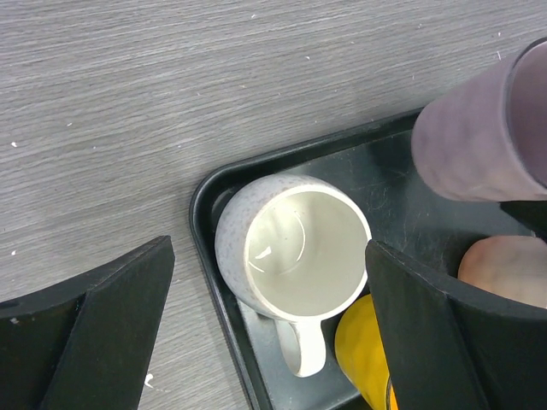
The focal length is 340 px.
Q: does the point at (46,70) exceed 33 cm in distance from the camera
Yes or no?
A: No
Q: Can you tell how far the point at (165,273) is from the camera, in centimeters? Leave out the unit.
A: 13.8
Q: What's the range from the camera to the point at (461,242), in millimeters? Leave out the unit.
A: 320
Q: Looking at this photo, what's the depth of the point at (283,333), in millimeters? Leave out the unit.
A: 234
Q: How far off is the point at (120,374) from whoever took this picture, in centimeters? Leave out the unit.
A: 9.8
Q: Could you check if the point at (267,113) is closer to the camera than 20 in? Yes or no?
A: Yes
